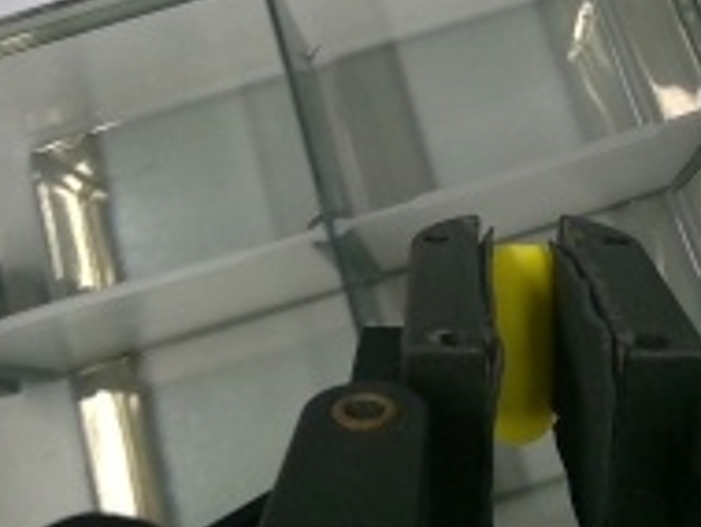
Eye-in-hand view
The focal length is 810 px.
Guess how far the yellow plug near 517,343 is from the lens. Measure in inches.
About 3.6 in
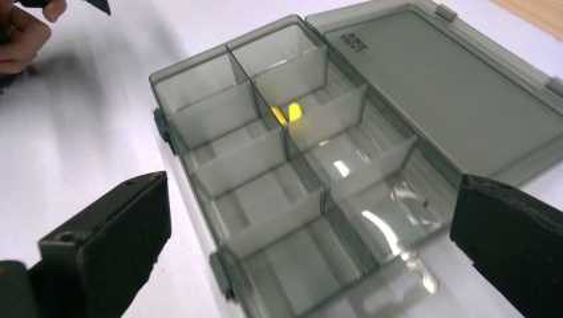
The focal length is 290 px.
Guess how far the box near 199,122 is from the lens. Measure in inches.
About 8.2 in
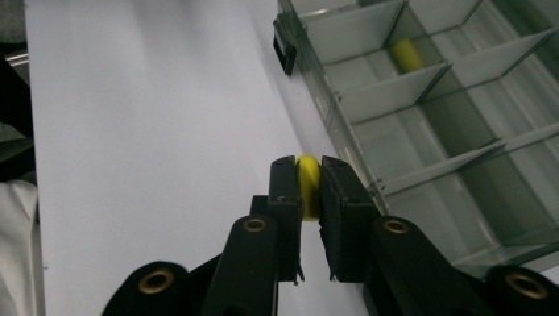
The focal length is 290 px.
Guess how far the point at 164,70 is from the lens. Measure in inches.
About 7.9 in
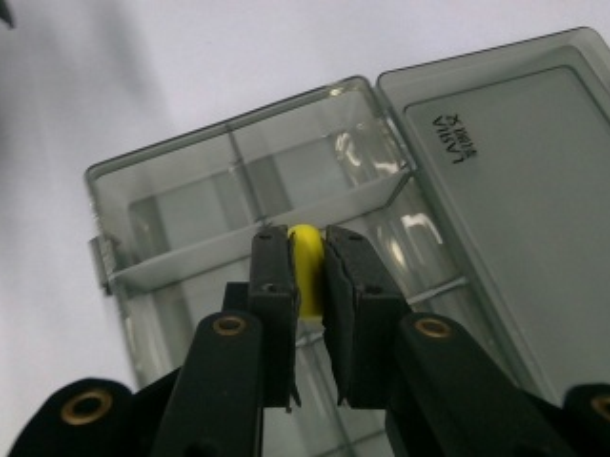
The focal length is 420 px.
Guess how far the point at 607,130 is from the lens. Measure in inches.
About 8.9 in
